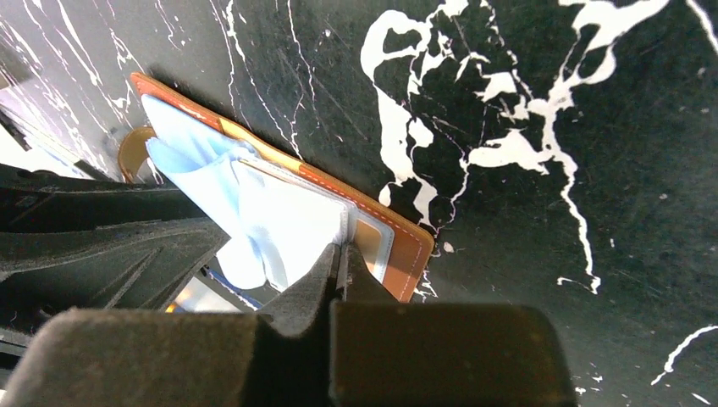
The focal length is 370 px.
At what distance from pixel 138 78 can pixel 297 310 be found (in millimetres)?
158

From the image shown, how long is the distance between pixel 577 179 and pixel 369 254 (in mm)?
84

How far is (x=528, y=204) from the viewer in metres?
0.094

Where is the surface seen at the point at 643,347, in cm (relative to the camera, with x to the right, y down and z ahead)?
(7.9, 3.9, 10.2)

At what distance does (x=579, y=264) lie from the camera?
9.7 cm

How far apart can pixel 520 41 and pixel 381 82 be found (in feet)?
0.119

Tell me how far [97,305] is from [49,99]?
9.95 inches

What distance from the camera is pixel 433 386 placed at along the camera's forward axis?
0.096 feet

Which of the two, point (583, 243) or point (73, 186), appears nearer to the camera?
point (583, 243)

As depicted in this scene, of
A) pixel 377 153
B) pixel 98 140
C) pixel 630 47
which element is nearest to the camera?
pixel 630 47

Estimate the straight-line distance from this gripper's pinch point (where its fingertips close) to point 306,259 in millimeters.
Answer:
31

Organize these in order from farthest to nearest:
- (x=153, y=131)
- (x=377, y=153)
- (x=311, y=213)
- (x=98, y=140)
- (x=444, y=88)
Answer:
1. (x=98, y=140)
2. (x=153, y=131)
3. (x=311, y=213)
4. (x=377, y=153)
5. (x=444, y=88)

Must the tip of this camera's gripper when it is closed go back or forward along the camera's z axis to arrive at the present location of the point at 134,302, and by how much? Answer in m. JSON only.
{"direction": "forward", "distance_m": 0.022}

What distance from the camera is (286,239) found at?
0.174 metres

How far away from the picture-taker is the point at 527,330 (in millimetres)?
32

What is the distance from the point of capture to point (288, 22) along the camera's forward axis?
10.2cm

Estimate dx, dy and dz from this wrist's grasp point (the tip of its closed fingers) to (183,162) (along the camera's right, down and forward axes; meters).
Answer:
(-0.080, -0.040, 0.033)

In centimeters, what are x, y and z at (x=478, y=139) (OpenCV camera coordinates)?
(2.9, -1.7, 9.0)

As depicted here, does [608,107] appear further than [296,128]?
No

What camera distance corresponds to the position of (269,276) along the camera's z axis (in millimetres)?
211

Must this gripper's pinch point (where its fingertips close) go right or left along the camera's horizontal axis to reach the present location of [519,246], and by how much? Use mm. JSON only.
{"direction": "right", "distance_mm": 54}

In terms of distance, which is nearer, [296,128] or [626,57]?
[626,57]

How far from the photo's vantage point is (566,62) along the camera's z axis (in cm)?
6.9

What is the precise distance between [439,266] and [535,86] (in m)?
0.076

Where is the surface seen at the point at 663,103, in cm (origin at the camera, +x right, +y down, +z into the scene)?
(5.3, -1.8, 6.4)

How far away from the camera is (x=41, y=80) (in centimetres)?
28.4

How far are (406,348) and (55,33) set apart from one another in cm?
27.2
